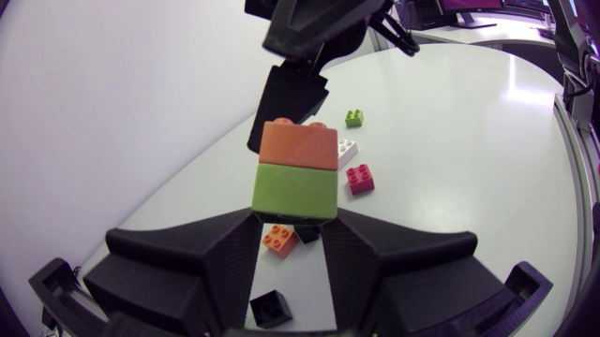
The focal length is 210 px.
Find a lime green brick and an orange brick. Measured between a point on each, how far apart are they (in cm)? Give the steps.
Lime green brick: pixel (295, 190), depth ~ 8.3 cm
Orange brick: pixel (298, 144), depth ~ 8.9 cm
Offset across the image ~ 1.8 cm
Depth offset = 8.9 - 8.3 = 0.6 cm
Distance = sqrt(offset across the image**2 + depth offset**2) = sqrt(1.8**2 + 0.6**2) = 1.9 cm
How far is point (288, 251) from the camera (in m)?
0.234
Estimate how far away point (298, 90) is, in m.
0.154
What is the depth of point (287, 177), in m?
0.085
